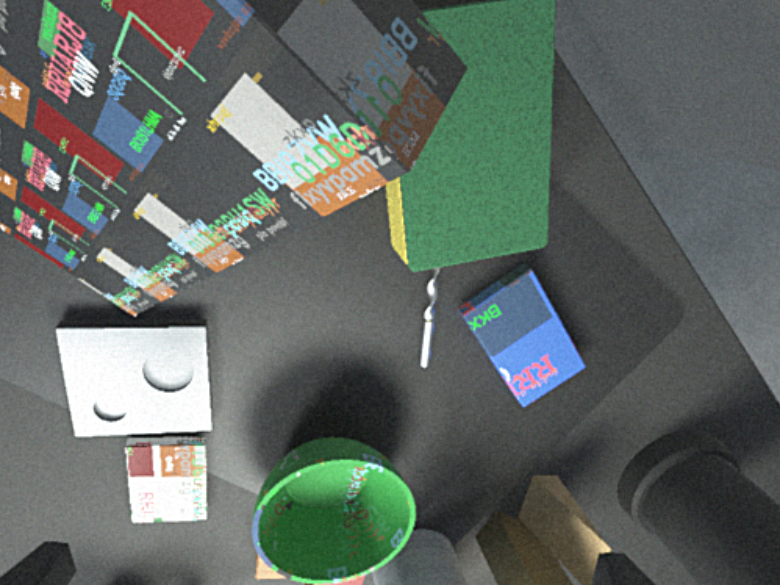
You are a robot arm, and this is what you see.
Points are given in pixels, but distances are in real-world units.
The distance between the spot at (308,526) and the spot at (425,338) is 15.4 cm.
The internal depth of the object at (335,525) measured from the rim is 4.5 cm.
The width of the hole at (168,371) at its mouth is 2.8 cm.
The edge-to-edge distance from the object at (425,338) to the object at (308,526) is 5.9 cm.
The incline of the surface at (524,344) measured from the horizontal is 0 deg.
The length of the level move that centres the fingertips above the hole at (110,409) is 14.7 cm.
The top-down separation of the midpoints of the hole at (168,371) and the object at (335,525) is 12.9 cm.
